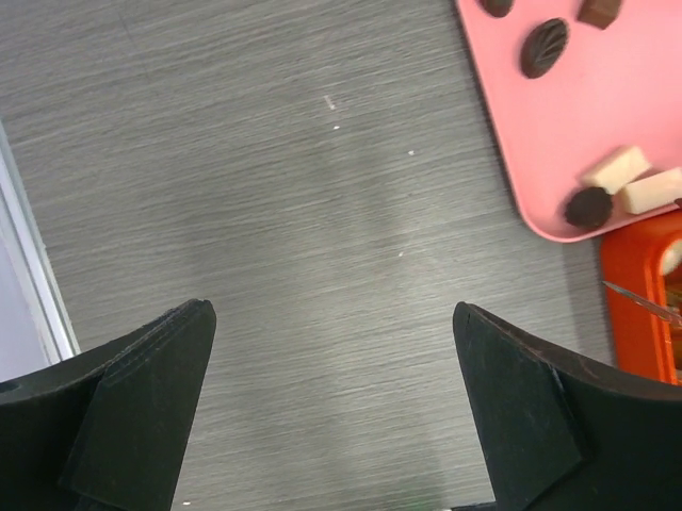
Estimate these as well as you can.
How far apart, point to point, are the pink tray near column 610, row 95 and the chocolate near column 546, row 43? Round it. Answer: approx 6 cm
